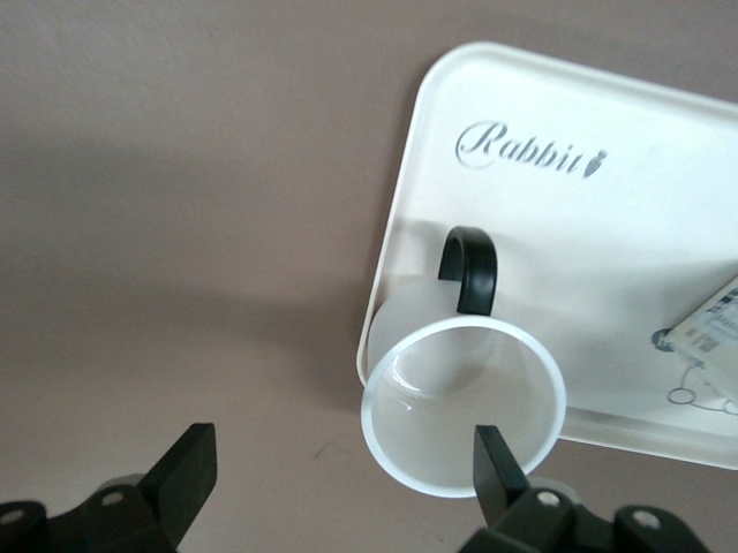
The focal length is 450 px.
Checking point (469,297) against point (74,477), the one with less depth is point (469,297).
Between the cup near (462,403) and point (483,66), the one closer to the camera is point (483,66).
The distance from the camera to point (220,234) is 0.269 m.
Point (674,104) lies at roughly 0.250 m from the camera.
Straight-line distance, point (74,477) to point (674,104): 0.456 m.
Taking depth into account, point (220,234) and the cup near (462,403) are 0.184 m apart.
